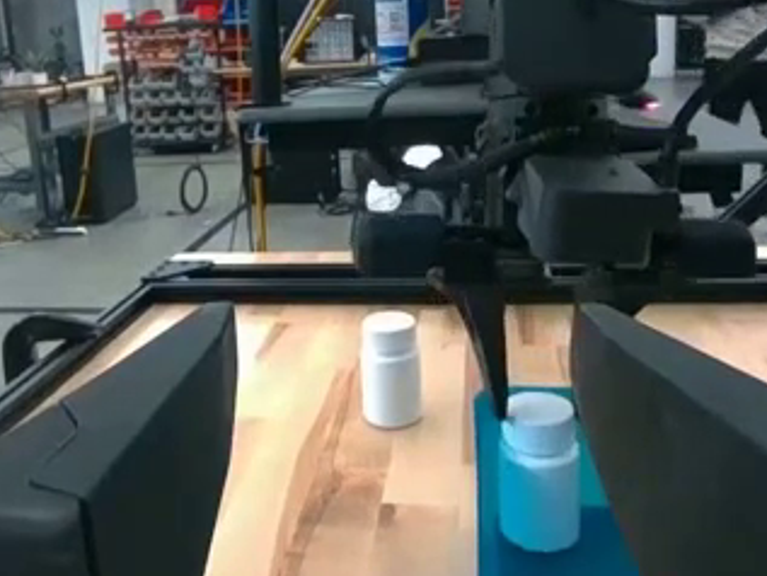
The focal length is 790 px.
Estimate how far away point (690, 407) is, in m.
0.076
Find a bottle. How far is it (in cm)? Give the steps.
Pixel: (390, 352)
Endpoints: (390, 310), (390, 427)
Apparent span = 427 - 310 = 117 px
True span ~ 7.5 cm
Distance from the camera = focal length * true span / apparent span = 790 * 7.5 / 117 = 50.6 cm
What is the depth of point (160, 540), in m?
0.074
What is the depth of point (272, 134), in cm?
113.4
